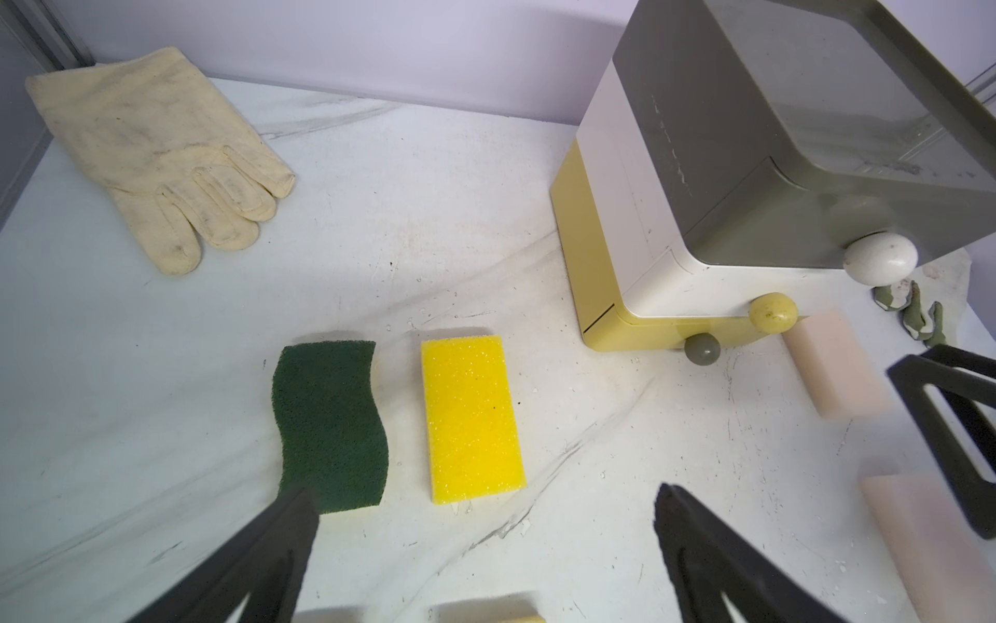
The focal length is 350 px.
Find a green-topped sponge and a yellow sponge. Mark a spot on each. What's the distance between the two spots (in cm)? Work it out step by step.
Green-topped sponge: at (331, 425), depth ~ 24.5 cm
Yellow sponge: at (471, 418), depth ~ 27.1 cm
Difference in the image plane ~ 9.7 cm
Depth difference = 27.1 - 24.5 = 2.6 cm
Distance = sqrt(difference in the image plane**2 + depth difference**2) = sqrt(9.7**2 + 2.6**2) = 10.0 cm
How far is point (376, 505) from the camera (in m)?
0.237
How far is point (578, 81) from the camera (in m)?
0.469
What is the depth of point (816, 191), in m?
0.165
